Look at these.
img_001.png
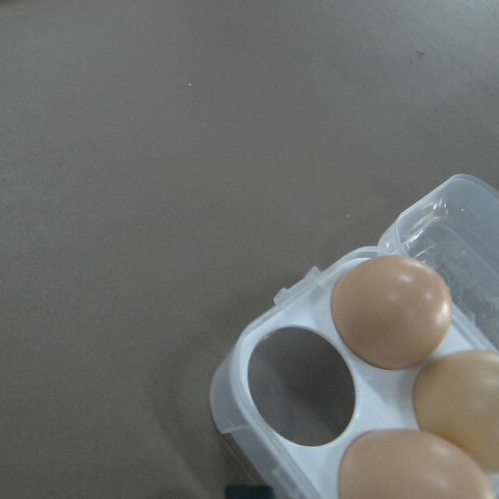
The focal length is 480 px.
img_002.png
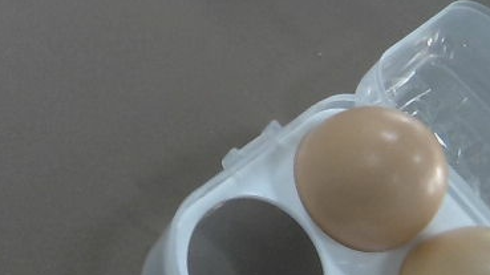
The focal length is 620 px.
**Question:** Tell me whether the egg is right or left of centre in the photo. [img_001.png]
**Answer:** Right

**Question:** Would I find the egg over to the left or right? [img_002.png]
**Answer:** Right

